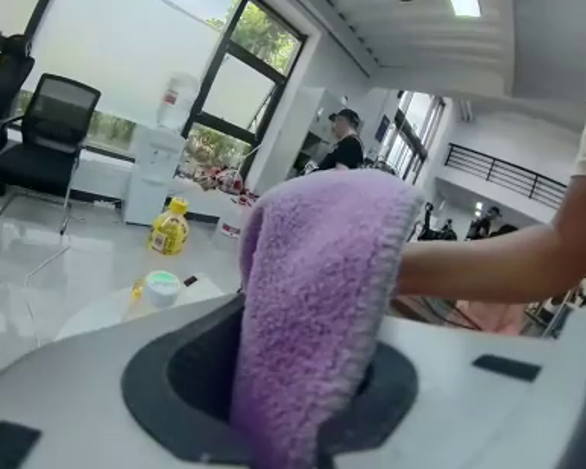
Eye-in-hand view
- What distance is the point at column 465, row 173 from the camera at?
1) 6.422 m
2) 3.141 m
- 1
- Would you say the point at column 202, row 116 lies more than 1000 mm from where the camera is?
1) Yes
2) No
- 1
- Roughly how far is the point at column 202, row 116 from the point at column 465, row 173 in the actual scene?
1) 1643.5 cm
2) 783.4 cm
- 2
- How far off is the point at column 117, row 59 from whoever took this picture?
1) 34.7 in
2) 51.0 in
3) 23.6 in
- 2
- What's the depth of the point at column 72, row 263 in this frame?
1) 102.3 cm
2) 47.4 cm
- 1
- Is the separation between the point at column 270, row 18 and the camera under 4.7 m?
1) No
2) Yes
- 2
